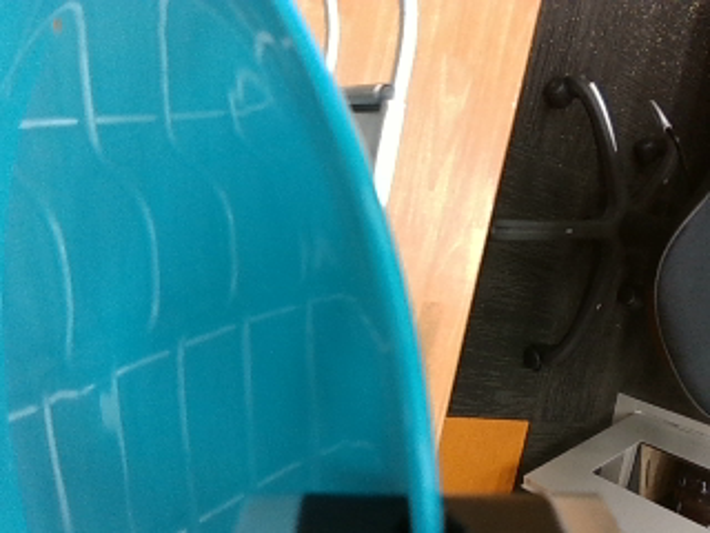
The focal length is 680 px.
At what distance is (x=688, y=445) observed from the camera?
5.455 ft

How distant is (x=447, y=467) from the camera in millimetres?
1466

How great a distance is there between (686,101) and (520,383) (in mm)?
844

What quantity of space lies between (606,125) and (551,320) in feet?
1.52

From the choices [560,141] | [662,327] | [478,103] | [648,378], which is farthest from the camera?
[648,378]

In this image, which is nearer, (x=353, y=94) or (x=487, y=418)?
(x=353, y=94)

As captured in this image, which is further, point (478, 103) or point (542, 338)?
point (542, 338)

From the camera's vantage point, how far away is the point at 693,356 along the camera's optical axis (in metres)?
1.12

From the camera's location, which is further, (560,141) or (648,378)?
(648,378)

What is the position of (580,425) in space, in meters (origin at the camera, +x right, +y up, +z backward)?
(0.535, -0.401, -1.710)

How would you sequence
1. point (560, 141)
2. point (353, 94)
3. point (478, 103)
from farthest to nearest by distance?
point (560, 141), point (478, 103), point (353, 94)

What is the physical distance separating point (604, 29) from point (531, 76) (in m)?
0.25

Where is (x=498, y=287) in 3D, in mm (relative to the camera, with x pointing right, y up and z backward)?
(283, -48, -1457)

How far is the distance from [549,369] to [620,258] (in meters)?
0.32

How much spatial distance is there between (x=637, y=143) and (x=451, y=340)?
1.41 meters

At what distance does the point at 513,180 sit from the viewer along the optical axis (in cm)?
142.8

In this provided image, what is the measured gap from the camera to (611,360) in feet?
5.69

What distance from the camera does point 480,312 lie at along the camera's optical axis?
1.44 meters

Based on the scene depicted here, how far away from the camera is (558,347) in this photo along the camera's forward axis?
1.49 m

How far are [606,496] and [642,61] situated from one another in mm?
989

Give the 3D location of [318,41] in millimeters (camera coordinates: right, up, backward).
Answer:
(-22, 101, -307)

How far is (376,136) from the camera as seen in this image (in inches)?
7.65

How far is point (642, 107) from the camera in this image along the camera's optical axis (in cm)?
163.0
